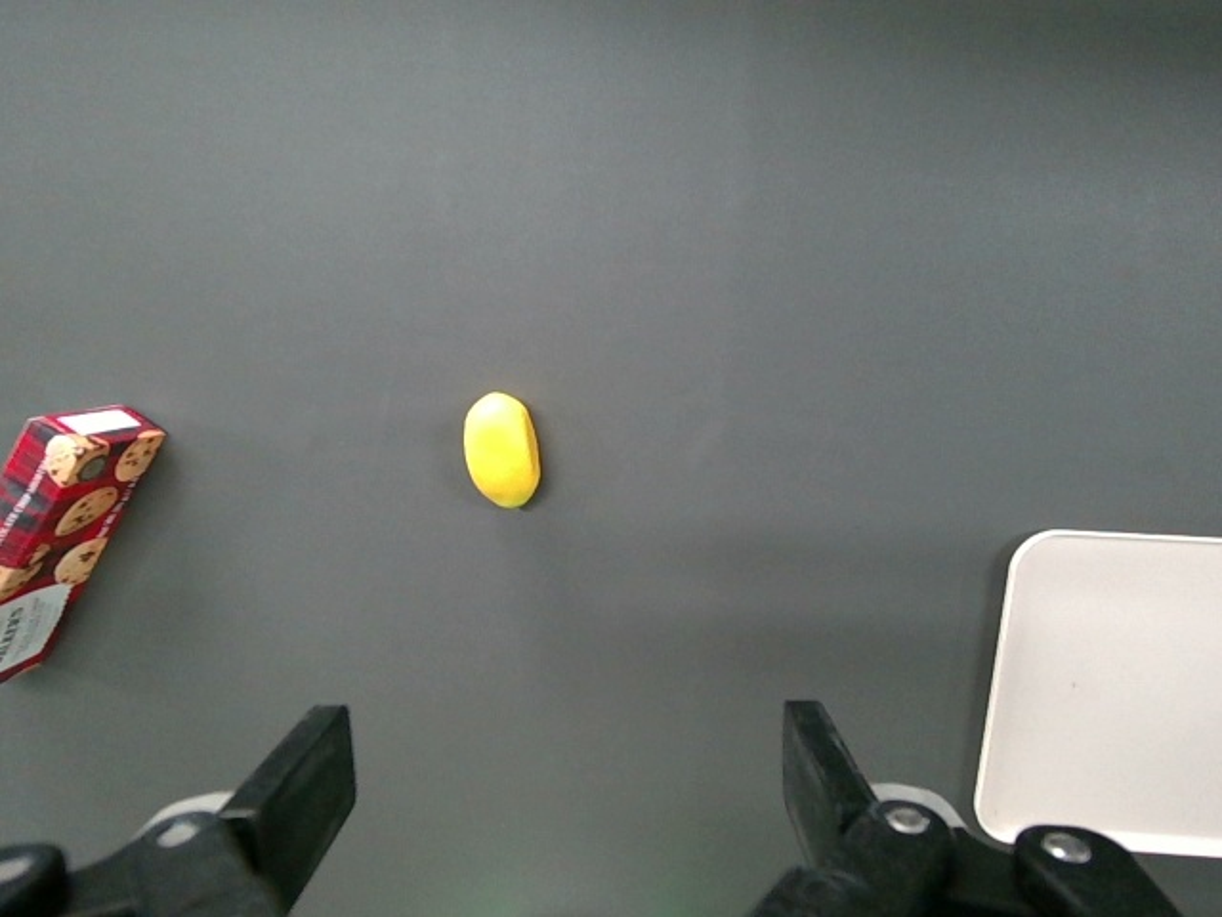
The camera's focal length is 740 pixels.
Question: Would you mind estimating how wide the yellow lemon-like fruit at (505, 451) is (cm)? Tell me briefly.
Answer: 5.6 cm or so.

Question: What is the longest dimension of the yellow lemon-like fruit at (505, 451) (cm)? Tell me briefly.
Answer: About 8.5 cm, I think.

